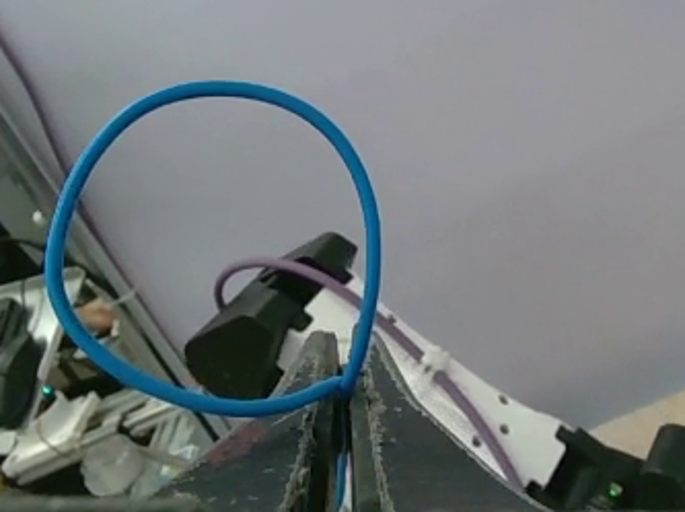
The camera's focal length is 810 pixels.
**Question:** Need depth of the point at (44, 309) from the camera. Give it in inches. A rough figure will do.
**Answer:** I'd say 34 inches.

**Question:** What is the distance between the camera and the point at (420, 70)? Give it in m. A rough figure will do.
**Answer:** Looks like 0.79 metres.

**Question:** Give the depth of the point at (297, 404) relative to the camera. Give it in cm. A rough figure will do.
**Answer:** That's 10 centimetres.

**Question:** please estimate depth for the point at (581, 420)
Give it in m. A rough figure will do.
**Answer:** 0.95 metres, roughly.

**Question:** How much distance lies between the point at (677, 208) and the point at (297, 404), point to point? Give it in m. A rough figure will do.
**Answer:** Estimated: 0.81 metres.

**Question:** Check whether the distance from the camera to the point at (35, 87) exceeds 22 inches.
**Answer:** Yep

